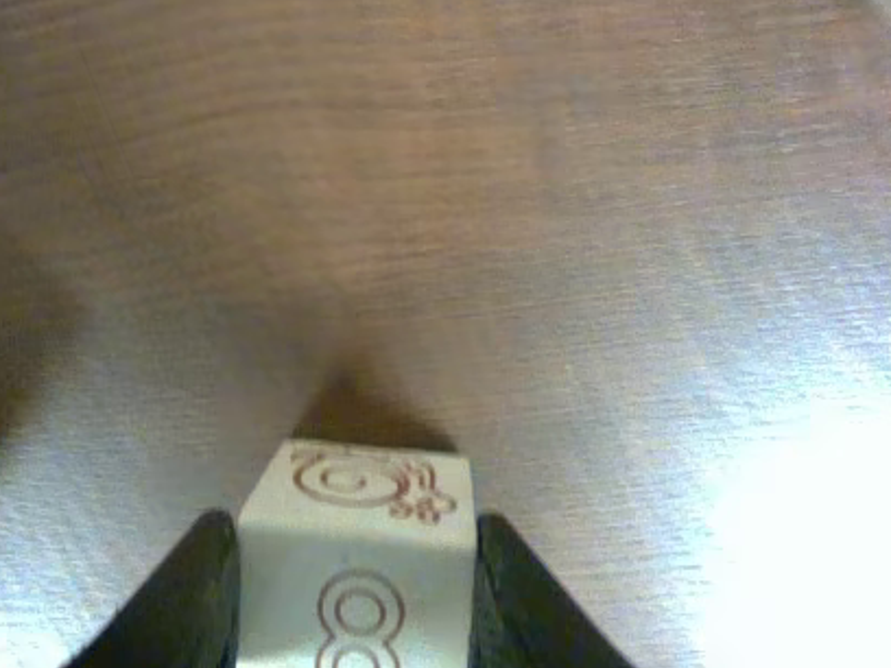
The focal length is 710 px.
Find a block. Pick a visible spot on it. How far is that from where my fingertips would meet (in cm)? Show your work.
Where the fingertips would meet: pixel (348, 550), depth ≈ 9.5 cm
Block: pixel (359, 518), depth ≈ 8.4 cm
Forward = object depth - fingertip depth = 8.4 - 9.5 = -1.1 cm
Right of the fingertips ≈ 0.1 cm
Down from the fingertips ≈ -0.8 cm
Distance = √(forward² + right² + down²) = √((-1.1)² + 0.1² + (-0.8)²) = 1.4 cm
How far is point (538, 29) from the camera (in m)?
0.105
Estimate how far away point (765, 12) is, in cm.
10.2
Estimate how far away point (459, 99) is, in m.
0.107
